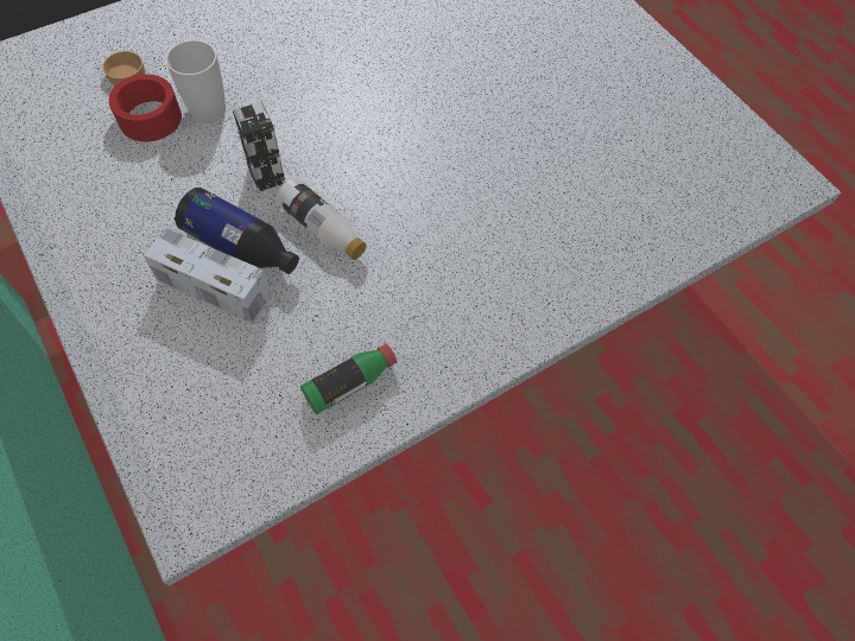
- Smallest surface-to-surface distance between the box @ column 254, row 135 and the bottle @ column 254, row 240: 6.1 cm
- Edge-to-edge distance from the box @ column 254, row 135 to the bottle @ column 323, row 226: 3.3 cm
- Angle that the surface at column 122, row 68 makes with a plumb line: 88°
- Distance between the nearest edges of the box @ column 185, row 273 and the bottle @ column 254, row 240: 1.4 cm
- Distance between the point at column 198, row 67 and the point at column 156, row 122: 11.5 cm
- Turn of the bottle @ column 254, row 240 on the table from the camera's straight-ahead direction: 63°
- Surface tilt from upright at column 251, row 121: 90°
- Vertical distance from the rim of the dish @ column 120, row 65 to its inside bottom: 1.8 cm
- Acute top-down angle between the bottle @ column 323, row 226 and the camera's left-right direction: 43°
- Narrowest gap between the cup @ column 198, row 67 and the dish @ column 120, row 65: 10.0 cm
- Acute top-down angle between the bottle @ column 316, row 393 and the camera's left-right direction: 33°
